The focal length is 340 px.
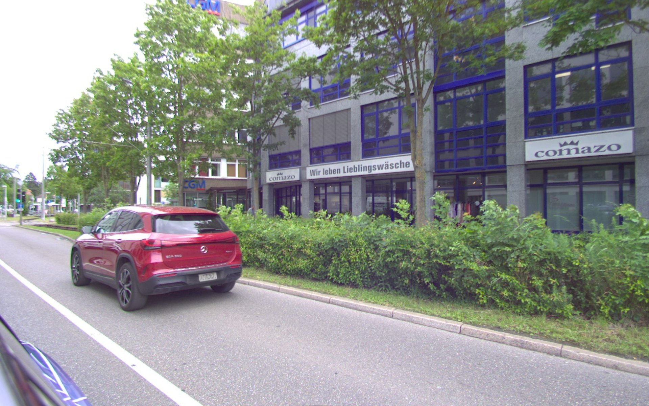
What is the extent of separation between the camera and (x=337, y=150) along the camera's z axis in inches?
742

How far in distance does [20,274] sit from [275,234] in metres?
6.49

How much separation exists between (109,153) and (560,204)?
113ft

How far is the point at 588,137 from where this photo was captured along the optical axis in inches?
452

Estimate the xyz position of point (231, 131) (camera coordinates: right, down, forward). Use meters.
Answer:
(-4.33, -3.36, 16.55)

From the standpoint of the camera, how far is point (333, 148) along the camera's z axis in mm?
19155

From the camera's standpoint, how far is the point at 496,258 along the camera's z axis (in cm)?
468

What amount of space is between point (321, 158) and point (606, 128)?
500 inches

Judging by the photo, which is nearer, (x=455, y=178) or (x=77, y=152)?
(x=455, y=178)

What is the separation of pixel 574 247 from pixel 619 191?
494 inches

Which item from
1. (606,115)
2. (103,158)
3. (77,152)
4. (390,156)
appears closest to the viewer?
(606,115)

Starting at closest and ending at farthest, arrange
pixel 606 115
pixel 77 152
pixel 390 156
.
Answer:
pixel 606 115 → pixel 390 156 → pixel 77 152

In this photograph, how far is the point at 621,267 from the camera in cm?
392

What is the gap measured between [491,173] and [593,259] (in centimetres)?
1320

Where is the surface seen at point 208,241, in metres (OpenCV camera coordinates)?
(-1.43, 0.49, 4.33)

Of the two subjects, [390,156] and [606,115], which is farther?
[390,156]

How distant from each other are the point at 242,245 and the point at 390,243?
2347mm

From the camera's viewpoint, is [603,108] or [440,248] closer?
[440,248]

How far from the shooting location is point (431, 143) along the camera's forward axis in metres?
15.6

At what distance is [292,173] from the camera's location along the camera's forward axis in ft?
68.4

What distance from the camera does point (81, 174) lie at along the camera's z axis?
36186mm

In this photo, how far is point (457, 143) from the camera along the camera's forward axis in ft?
49.7

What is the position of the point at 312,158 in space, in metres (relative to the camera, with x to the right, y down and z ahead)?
(-0.44, -2.54, 20.23)
